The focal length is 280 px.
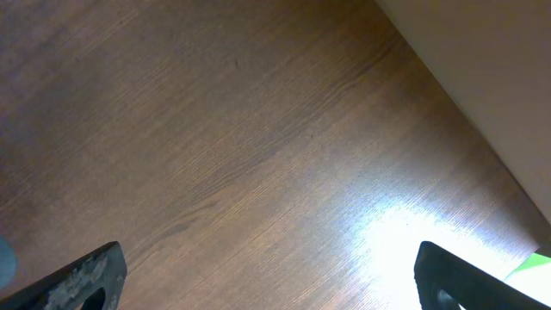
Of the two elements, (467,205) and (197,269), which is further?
(467,205)

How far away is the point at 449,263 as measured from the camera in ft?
0.253

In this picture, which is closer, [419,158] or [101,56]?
[101,56]

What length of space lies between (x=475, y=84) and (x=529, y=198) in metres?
0.222

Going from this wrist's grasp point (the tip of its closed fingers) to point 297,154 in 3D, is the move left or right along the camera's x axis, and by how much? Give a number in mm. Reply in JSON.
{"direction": "right", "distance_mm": 36}

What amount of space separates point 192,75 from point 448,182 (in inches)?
16.43

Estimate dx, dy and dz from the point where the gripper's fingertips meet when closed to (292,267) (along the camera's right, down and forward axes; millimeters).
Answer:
(28, 130, 310)

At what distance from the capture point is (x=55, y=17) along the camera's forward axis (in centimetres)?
38.3

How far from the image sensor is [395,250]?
0.419 metres

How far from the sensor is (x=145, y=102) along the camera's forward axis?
15.40 inches

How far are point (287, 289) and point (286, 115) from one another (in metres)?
0.253

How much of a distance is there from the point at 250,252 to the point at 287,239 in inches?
2.21

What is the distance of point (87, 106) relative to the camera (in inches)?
15.14

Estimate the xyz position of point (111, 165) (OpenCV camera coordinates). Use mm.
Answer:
(-225, 16, 386)

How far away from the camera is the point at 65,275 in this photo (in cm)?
7.0

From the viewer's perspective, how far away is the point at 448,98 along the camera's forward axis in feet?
1.408

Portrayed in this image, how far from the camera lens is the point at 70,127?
0.382 m

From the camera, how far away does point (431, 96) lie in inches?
16.80

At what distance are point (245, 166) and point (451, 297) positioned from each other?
1.102 feet

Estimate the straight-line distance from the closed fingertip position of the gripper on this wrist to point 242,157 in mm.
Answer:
311

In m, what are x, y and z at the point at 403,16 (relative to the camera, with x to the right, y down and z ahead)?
(0.187, -0.198, 0.399)

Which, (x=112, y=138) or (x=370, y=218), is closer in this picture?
(x=112, y=138)

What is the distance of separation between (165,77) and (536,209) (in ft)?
1.986

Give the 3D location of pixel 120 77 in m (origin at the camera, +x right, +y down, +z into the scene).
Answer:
(-0.214, -0.108, 0.389)

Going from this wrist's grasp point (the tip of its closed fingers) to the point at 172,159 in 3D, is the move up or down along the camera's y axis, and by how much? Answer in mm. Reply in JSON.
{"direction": "up", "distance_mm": 27}
